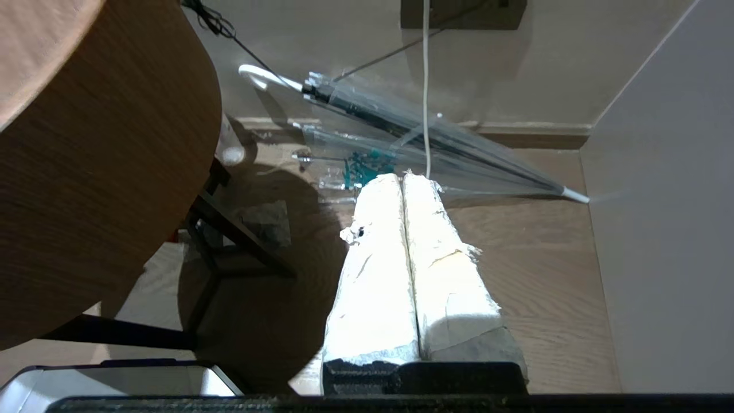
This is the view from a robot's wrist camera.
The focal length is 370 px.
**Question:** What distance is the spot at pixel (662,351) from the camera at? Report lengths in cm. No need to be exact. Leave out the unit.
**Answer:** 52

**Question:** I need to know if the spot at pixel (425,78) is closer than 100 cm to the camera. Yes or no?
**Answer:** yes

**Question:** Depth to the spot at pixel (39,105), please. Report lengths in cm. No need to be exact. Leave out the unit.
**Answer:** 19

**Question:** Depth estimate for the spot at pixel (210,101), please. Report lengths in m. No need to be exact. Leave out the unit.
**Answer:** 0.34

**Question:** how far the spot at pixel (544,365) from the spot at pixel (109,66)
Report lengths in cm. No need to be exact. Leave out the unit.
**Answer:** 73

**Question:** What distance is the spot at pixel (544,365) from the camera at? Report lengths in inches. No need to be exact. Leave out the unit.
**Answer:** 26

